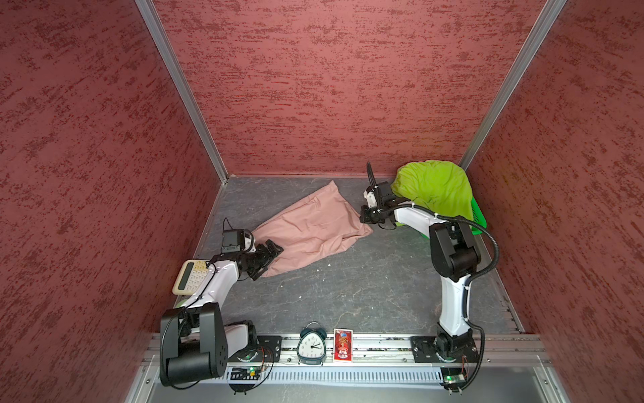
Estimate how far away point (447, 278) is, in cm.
57.5
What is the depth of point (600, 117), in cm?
60.9
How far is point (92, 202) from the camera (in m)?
0.572
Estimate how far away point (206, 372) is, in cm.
40.8
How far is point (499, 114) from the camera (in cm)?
96.5
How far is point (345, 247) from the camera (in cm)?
97.1
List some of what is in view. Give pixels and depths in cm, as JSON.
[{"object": "dark green alarm clock", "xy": [312, 345], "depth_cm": 72.6}, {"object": "red playing card box", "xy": [342, 349], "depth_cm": 74.1}]
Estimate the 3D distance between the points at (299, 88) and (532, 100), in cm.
80.1
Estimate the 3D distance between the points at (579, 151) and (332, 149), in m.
0.821
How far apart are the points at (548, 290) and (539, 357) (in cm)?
20.7
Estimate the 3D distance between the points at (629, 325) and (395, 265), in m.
0.578
